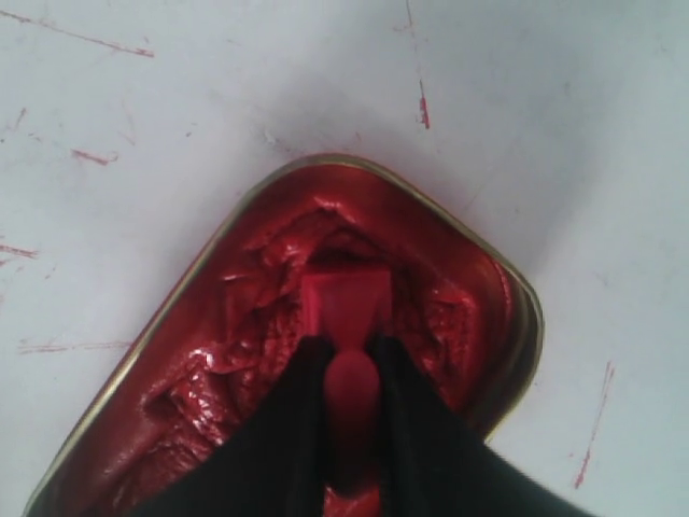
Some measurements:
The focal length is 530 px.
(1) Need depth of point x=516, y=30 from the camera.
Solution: 13.0cm
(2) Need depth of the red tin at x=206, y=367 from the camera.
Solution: 13.0cm
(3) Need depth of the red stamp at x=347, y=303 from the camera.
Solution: 11.0cm
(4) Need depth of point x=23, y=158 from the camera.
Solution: 12.5cm
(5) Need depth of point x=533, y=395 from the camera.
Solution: 15.4cm
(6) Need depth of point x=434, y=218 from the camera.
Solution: 12.9cm
